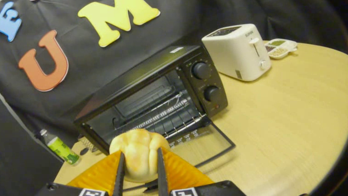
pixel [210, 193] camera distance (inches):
2.5
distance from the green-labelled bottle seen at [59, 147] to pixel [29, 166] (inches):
16.2
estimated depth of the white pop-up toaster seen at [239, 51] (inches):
14.1
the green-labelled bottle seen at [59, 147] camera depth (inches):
15.2
